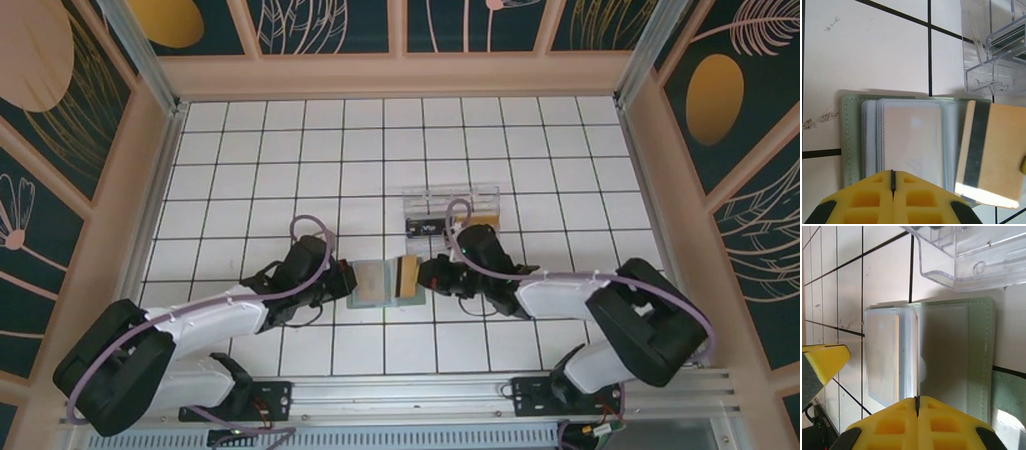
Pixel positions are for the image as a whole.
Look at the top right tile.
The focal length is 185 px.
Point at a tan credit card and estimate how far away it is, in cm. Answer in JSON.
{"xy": [1003, 149], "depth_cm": 15.0}
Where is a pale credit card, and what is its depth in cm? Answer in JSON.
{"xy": [910, 135], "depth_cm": 12.9}
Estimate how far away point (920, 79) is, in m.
0.15
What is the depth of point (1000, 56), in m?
0.15
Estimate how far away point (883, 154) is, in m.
0.12
